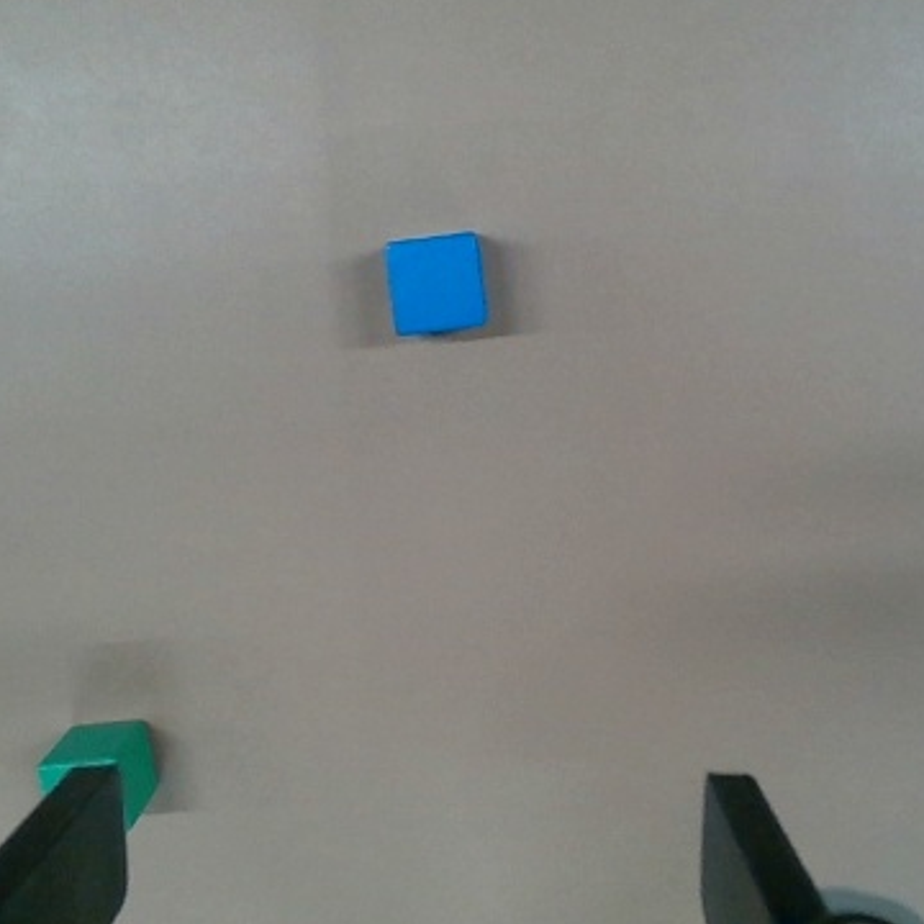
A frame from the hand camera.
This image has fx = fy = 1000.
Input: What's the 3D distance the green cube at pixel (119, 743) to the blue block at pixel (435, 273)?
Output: Approx. 35.2 cm.
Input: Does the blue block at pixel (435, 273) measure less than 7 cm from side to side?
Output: Yes.
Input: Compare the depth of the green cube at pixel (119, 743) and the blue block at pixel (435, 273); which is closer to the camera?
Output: The blue block.
